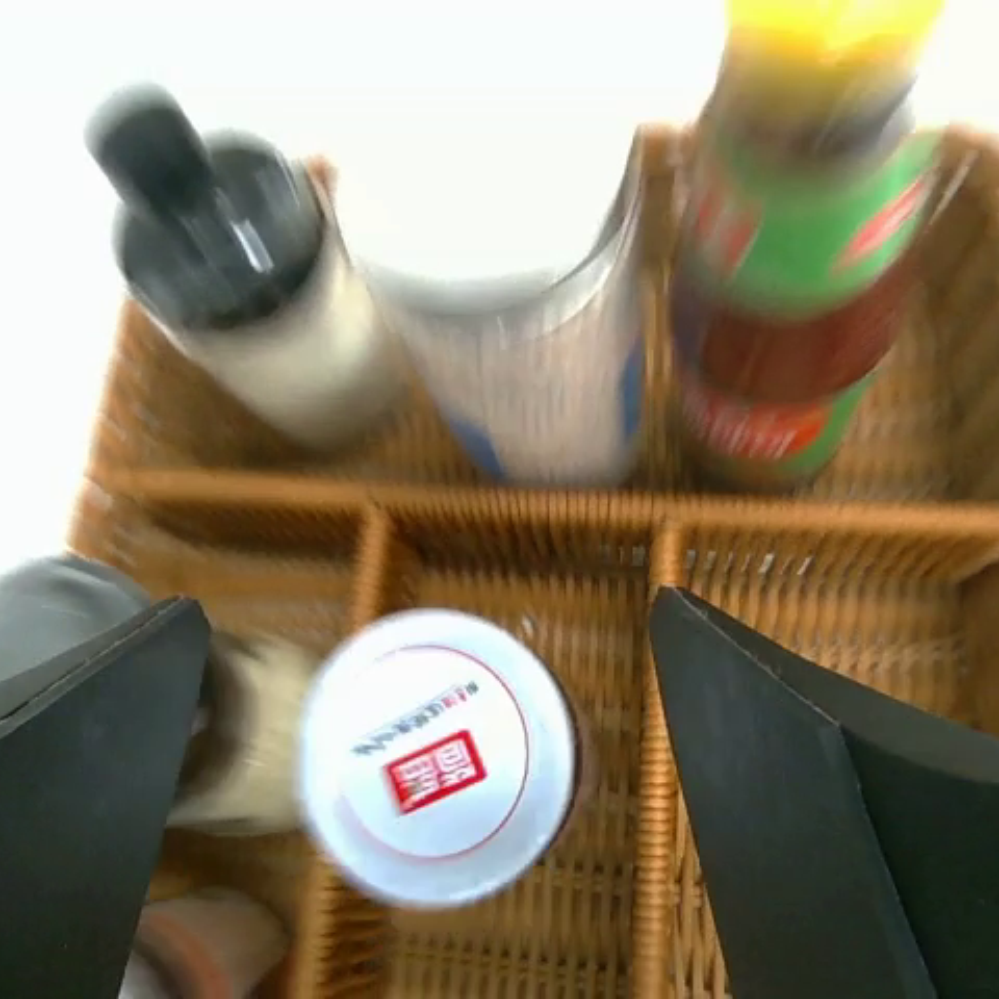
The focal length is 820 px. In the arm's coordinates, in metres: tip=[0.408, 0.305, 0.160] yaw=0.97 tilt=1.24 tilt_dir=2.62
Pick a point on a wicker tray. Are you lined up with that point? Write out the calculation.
Wicker tray: at (937, 573)
Spot straight below the gripper: (467, 647)
Error right in the picture ≈ 0.123 m
Error up in the picture ≈ 0.027 m
Picture right, in the arm's axes = (cos(yaw), sin(yaw)) = (cos(0.97), sin(0.97)) = (0.565, 0.825)
Picture up, in the arm's axes = (-sin(yaw), cos(yaw)) = (-0.825, 0.565)
Move = error right × picture right + error up × picture up = 0.123 × (0.565, 0.825) + 0.027 × (-0.825, 0.565) = (0.047, 0.117) m
Target = tip + move = (0.408, 0.305) + (0.047, 0.117) = (0.455, 0.422) m
Length of the move = √(0.047² + 0.117²) = 0.126 m
Lined up (within 0.02 m)? 0.126 ≥ 0.02, so no
